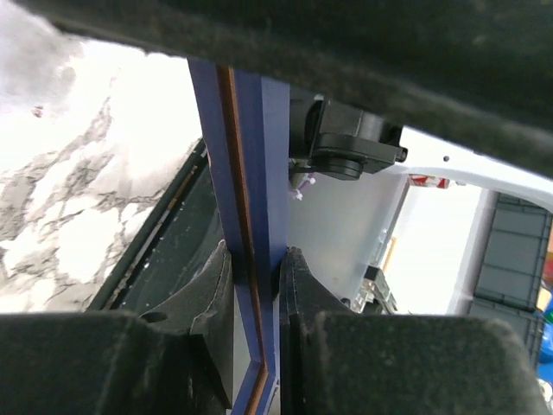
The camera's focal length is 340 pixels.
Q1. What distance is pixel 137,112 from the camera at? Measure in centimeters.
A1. 25.7

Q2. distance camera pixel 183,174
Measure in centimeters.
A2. 30.3

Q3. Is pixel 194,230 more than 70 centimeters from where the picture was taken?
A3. No.

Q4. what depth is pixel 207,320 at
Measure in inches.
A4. 2.8

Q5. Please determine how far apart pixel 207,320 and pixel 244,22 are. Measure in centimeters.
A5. 5.7

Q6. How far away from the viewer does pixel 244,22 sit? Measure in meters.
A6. 0.034

